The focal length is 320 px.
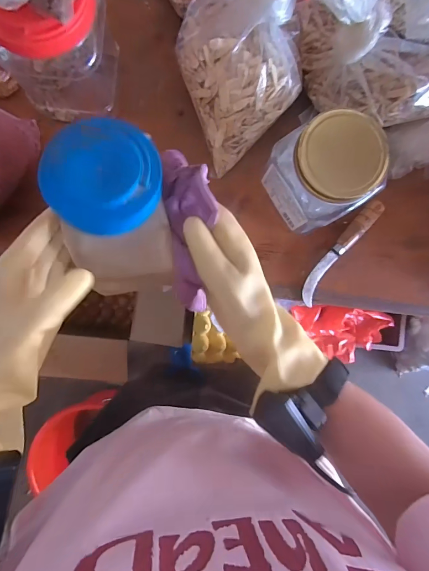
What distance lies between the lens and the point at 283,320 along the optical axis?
0.305 meters

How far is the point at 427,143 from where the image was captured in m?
0.450

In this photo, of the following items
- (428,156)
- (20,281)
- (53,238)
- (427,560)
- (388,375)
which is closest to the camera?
(427,560)

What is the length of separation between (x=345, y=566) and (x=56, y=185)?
32.3cm

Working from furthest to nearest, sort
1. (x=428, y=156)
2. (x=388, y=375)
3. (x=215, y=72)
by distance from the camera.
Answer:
1. (x=388, y=375)
2. (x=428, y=156)
3. (x=215, y=72)

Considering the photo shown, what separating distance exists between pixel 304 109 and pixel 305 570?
1.657ft

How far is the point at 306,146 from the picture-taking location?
1.192ft

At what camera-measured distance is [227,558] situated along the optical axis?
0.629 ft

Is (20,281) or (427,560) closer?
(427,560)

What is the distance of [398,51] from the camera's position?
0.399 metres

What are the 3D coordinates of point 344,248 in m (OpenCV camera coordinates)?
(0.188, -0.054, 0.464)

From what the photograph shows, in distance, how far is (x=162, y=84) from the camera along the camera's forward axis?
18.68 inches

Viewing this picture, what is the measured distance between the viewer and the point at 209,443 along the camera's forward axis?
331 millimetres

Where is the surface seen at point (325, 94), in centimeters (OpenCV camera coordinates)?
(15.0, -25.9, 43.8)

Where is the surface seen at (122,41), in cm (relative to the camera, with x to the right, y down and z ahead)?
(-13.2, -35.1, 46.3)

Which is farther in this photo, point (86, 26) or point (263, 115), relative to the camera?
point (263, 115)

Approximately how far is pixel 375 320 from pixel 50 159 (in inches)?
39.18

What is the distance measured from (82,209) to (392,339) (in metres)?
1.052

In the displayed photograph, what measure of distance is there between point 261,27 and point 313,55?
101 mm

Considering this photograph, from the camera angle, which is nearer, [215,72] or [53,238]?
[53,238]

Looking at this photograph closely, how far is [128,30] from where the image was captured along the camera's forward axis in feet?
1.529

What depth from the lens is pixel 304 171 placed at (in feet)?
1.214

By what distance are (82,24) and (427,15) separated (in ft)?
1.282
